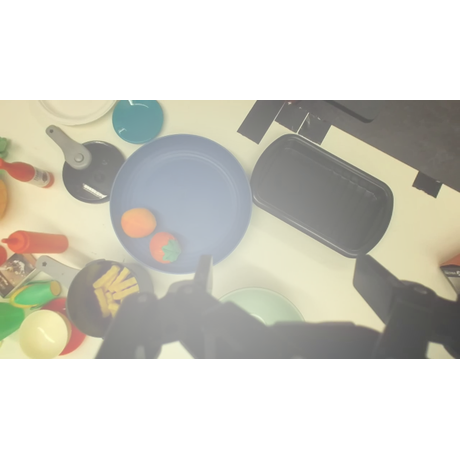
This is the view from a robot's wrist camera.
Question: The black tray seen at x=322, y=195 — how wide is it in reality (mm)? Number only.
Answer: 155

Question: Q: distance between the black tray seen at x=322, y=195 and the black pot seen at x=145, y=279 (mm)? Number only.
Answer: 358

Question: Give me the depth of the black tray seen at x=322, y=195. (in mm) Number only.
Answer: 499

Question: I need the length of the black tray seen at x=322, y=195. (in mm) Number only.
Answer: 261

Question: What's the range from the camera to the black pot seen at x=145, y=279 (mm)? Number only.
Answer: 461

